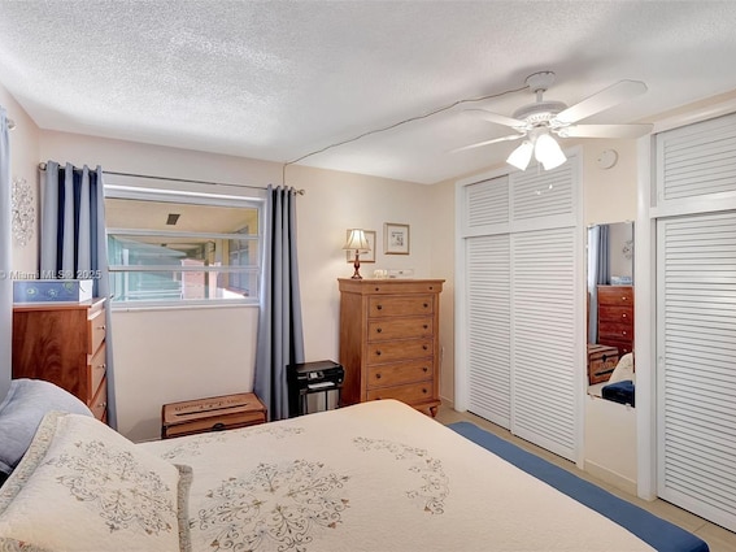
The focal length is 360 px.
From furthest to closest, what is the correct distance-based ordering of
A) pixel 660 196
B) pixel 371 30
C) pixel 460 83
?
pixel 660 196 → pixel 460 83 → pixel 371 30

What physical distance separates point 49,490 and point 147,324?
234cm

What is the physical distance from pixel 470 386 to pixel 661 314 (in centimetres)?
188

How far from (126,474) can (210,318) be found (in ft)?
7.27

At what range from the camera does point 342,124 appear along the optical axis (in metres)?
2.49

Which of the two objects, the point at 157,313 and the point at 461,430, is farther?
the point at 157,313

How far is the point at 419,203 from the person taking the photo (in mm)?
4223

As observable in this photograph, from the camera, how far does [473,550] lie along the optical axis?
42.1 inches

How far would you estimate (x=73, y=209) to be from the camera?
2.50m

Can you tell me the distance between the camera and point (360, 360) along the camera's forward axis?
3.22 meters

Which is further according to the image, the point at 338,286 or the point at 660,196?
the point at 338,286

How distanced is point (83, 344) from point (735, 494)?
3682 millimetres

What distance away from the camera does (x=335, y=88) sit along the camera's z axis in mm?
1999

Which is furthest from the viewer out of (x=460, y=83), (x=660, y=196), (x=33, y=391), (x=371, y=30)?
(x=660, y=196)

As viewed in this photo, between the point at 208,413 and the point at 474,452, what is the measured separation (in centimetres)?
196

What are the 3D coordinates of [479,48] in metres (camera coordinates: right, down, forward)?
(0.50, -1.02, 1.65)

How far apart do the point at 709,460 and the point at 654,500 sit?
0.45 m

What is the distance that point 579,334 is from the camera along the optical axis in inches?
113

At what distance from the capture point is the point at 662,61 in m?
1.81

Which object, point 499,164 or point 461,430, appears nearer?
point 461,430

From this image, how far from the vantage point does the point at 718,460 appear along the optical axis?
223cm

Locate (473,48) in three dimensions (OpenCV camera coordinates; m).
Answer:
(0.47, -1.03, 1.65)

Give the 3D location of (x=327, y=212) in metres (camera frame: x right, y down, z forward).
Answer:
(-0.41, -0.64, 3.61)
